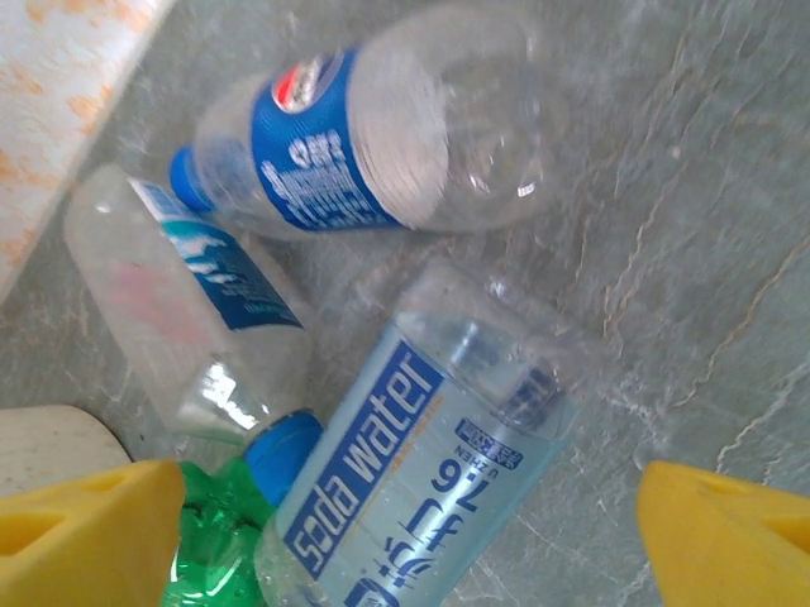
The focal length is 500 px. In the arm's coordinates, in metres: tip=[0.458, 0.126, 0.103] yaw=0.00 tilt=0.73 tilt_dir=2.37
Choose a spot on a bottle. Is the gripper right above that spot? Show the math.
Bottle: pixel (453, 417)
Going straight down, the gripper lands at: (474, 452)
Gap right in the picture: about -0.005 m
Gap up in the picture: about 0.008 m
Picture right, in the arm's axes = (cos(yaw), sin(yaw)) = (cos(0.00), sin(0.00)) = (1.000, 0.000)
Picture up, in the arm's axes = (-sin(yaw), cos(yaw)) = (0.000, 1.000)
Move = gap right * picture right + gap up * picture up = -0.005 * (1.000, 0.000) + 0.008 * (0.000, 1.000) = (-0.005, 0.008) m
New position = tip + move = (0.458, 0.126) + (-0.005, 0.008) = (0.453, 0.134) m
Length of the move = sqrt((-0.005)^2 + 0.008^2) = 0.009 m
Lined up (within 0.02 m)? 0.009 < 0.02, so yes
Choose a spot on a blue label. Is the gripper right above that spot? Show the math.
Blue label: pixel (310, 177)
Going straight down, the gripper lands at: (474, 452)
Gap right in the picture: about -0.055 m
Gap up in the picture: about 0.074 m
Picture right, in the arm's axes = (cos(yaw), sin(yaw)) = (cos(0.00), sin(0.00)) = (1.000, 0.000)
Picture up, in the arm's axes = (-sin(yaw), cos(yaw)) = (0.000, 1.000)
Move = gap right * picture right + gap up * picture up = -0.055 * (1.000, 0.000) + 0.074 * (0.000, 1.000) = (-0.055, 0.074) m
New position = tip + move = (0.458, 0.126) + (-0.055, 0.074) = (0.403, 0.200) m
Length of the move = sqrt((-0.055)^2 + 0.074^2) = 0.092 m
Lined up (within 0.02 m)? 0.092 >= 0.02, so no
